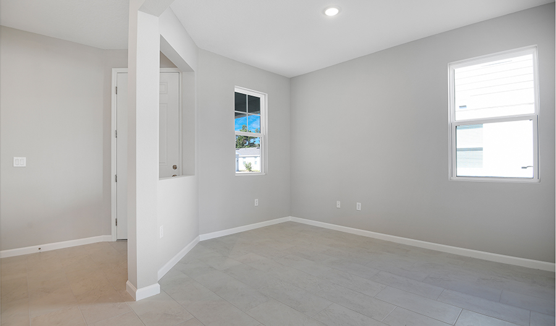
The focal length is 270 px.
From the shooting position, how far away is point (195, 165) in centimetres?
371

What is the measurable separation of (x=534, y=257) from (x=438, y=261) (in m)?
0.89

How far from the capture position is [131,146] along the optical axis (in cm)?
228

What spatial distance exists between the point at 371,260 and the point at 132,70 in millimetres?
3056

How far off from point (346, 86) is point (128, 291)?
12.9 ft

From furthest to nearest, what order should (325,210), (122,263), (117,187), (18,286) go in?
(325,210)
(117,187)
(122,263)
(18,286)

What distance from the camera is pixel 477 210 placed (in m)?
3.15

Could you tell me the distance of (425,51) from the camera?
140 inches

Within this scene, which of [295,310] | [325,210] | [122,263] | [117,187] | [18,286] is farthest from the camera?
[325,210]

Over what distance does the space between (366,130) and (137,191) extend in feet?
10.7

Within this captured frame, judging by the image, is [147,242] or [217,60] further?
[217,60]

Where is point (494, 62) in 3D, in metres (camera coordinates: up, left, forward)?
(1.15, -2.49, 3.12)

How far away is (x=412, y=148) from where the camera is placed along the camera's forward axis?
3.67 m

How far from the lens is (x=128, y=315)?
6.46 ft

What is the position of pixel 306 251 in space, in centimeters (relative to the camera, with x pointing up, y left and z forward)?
(-110, -36, 340)

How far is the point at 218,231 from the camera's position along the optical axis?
4.09 m

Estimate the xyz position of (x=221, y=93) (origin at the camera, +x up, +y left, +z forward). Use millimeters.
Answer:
(1052, 859, 4133)

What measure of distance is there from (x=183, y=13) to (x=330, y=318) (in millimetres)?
3254

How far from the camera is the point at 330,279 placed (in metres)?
2.57

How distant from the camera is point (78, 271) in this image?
2.79 metres

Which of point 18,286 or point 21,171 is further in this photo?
point 21,171

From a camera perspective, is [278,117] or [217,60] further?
[278,117]

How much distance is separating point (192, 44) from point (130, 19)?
1.35m
